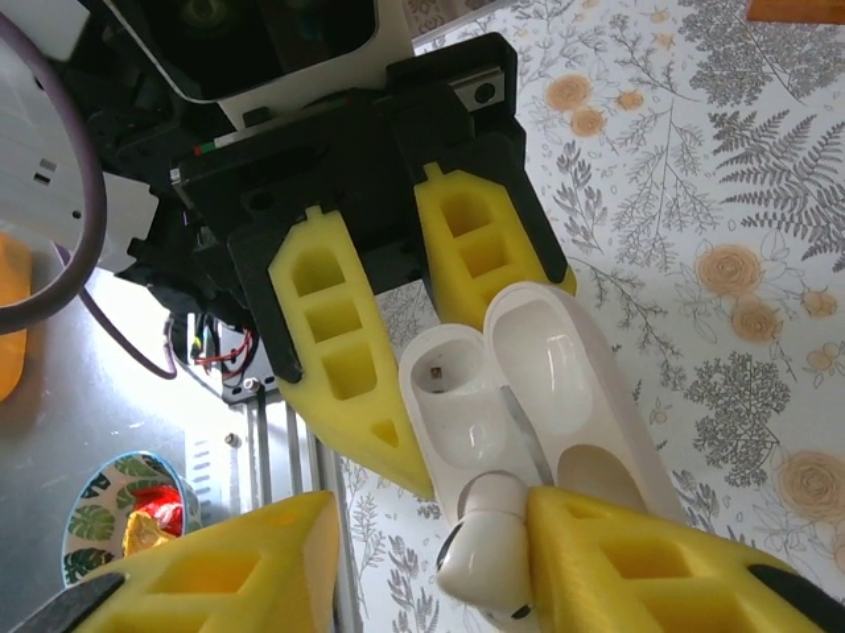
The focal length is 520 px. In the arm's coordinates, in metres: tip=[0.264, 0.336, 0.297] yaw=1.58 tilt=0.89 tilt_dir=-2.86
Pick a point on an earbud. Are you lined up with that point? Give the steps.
Earbud: at (489, 555)
Where the gripper would land if it went straight down: (439, 513)
Offset right in the picture ≈ 0.011 m
Offset up in the picture ≈ -0.007 m
Picture right, in the arm's axes = (cos(yaw), sin(yaw)) = (cos(1.58), sin(1.58)) = (-0.009, 1.000)
Picture up, in the arm's axes = (-sin(yaw), cos(yaw)) = (-1.000, -0.009)
Move = offset right × picture right + offset up × picture up = 0.011 × (-0.009, 1.000) + (-0.007) × (-1.000, -0.009) = (0.007, 0.011) m
New position = tip + move = (0.264, 0.336) + (0.007, 0.011) = (0.271, 0.347) m
Length of the move = √(0.007² + 0.011²) = 0.013 m
Lined up (within 0.02 m)? 0.013 < 0.02, so yes
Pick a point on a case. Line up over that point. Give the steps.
Case: at (462, 383)
Where the gripper would land if it went straight down: (439, 513)
Offset right in the picture ≈ 0.005 m
Offset up in the picture ≈ 0.026 m
Picture right, in the arm's axes = (cos(yaw), sin(yaw)) = (cos(1.58), sin(1.58)) = (-0.009, 1.000)
Picture up, in the arm's axes = (-sin(yaw), cos(yaw)) = (-1.000, -0.009)
Move = offset right × picture right + offset up × picture up = 0.005 × (-0.009, 1.000) + 0.026 × (-1.000, -0.009) = (-0.026, 0.005) m
New position = tip + move = (0.264, 0.336) + (-0.026, 0.005) = (0.238, 0.341) m
Length of the move = √((-0.026)² + 0.005²) = 0.026 m
Lined up before moving (within 0.02 m)? 0.026 ≥ 0.02, so no
